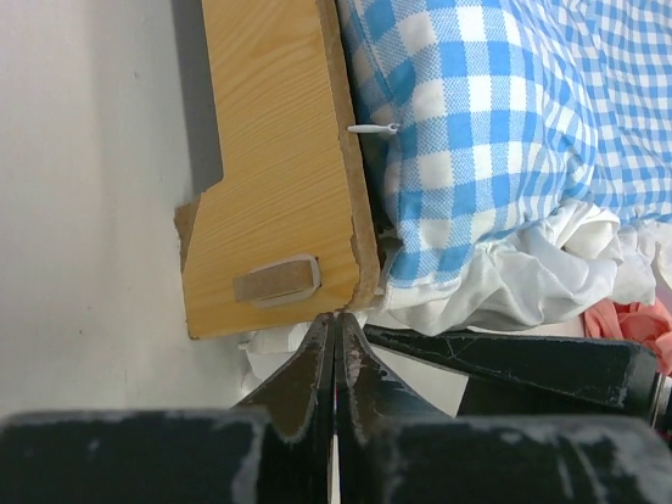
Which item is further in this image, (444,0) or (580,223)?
(580,223)

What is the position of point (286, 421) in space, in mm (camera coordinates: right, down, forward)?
(-7, 26, 71)

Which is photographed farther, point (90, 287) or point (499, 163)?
point (90, 287)

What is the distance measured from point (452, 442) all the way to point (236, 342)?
8.16 inches

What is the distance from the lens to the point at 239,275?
0.184 meters

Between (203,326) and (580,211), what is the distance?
0.194 m

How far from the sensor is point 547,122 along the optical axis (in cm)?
19.9

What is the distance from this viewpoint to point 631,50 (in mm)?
413

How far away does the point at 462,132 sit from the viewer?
5.55 inches

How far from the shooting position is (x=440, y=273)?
15.7 centimetres

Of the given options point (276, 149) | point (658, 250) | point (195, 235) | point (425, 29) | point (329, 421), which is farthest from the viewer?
point (658, 250)

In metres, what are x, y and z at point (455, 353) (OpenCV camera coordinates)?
(0.046, 0.039, 0.180)

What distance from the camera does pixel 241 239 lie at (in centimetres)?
18.2

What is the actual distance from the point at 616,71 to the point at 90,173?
16.09 inches

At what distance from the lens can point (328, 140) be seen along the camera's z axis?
149 millimetres

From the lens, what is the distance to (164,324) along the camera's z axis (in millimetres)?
207

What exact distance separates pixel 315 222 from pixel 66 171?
0.112m
